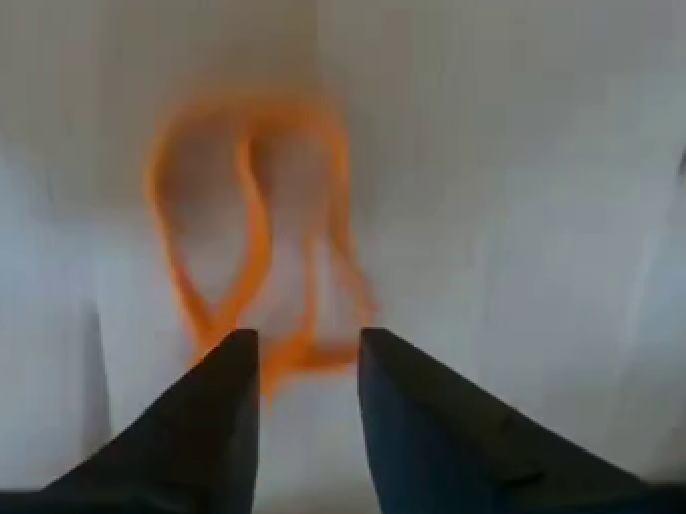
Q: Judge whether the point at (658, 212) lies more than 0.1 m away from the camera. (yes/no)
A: yes
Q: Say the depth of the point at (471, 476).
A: around 6.7 cm
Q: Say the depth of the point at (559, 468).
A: around 6.5 cm
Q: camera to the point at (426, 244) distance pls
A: around 14.8 cm
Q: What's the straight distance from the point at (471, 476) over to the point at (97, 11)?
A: around 9.1 cm
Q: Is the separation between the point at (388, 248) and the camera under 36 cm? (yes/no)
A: yes
